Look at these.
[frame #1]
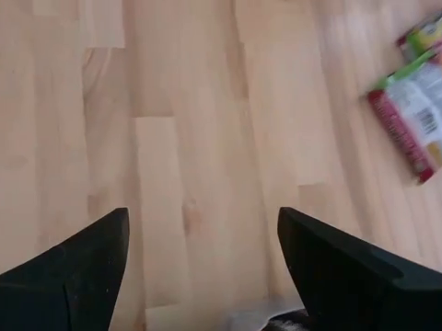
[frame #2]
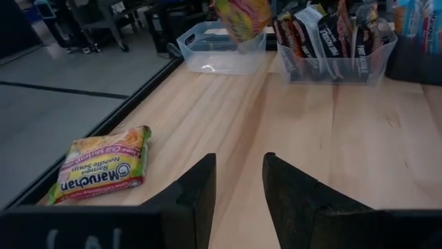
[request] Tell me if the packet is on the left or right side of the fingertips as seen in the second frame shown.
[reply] left
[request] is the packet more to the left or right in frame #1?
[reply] right
